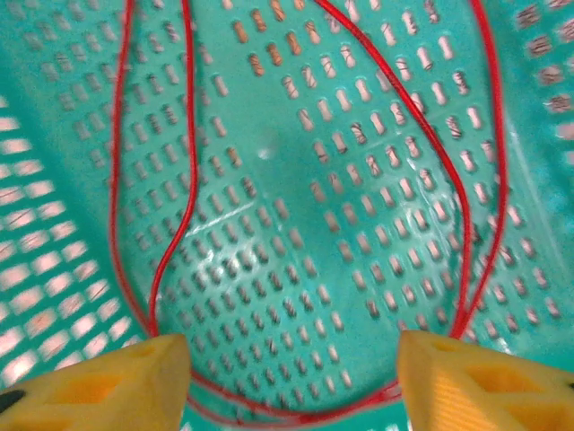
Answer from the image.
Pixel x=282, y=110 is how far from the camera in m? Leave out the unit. 0.152
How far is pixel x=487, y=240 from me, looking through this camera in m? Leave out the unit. 0.150
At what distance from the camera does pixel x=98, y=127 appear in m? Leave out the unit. 0.166
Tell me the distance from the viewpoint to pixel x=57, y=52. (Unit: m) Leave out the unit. 0.160
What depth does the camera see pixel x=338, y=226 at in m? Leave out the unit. 0.159
